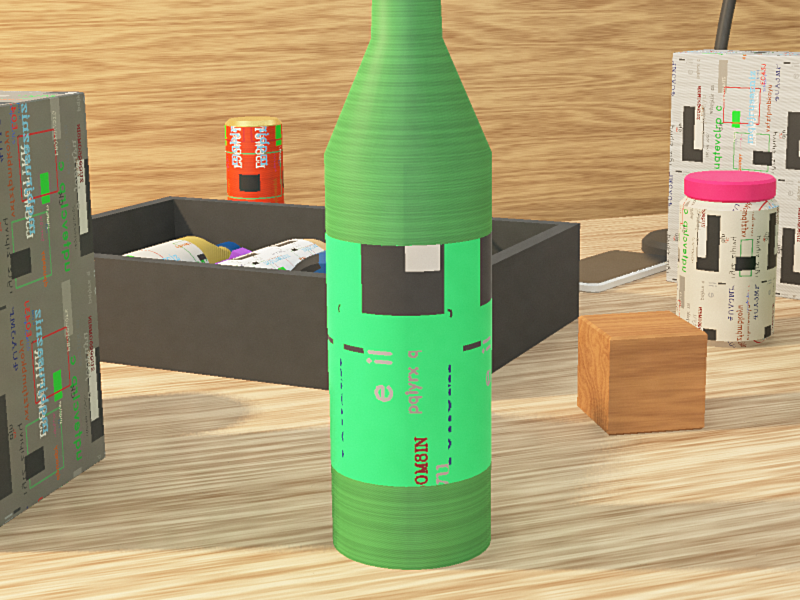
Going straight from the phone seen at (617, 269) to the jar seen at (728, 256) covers 260 mm.
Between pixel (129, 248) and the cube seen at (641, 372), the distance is 531 mm.
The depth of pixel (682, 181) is 1251 mm.
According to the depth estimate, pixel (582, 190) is 1628 mm from the camera.
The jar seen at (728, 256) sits 1035 mm from the camera.
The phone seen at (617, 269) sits 1293 mm from the camera.
